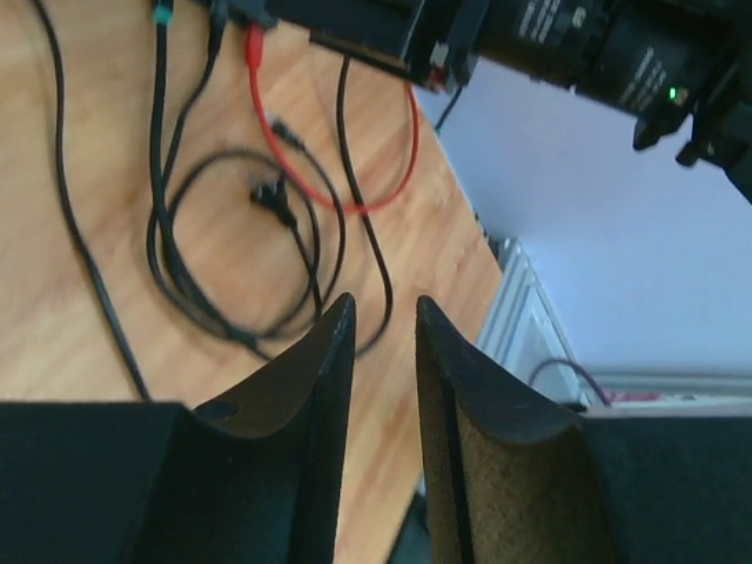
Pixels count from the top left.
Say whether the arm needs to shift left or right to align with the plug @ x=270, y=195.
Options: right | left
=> left
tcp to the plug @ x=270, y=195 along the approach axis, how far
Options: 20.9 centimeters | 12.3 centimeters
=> 20.9 centimeters
